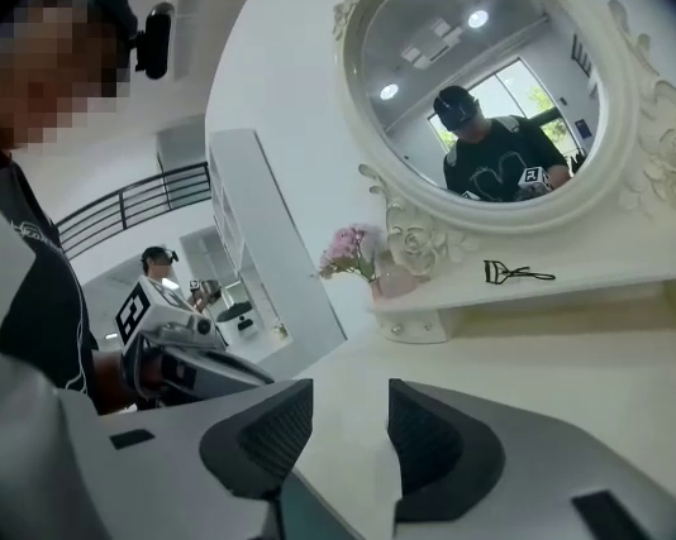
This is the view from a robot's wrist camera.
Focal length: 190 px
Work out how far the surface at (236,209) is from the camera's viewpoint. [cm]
about 81.7 centimetres
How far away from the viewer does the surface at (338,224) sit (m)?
about 0.676 metres
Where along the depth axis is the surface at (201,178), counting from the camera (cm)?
about 284.1 centimetres
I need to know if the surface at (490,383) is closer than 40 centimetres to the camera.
yes
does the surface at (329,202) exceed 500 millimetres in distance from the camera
yes
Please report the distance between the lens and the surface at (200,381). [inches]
about 4.9 inches
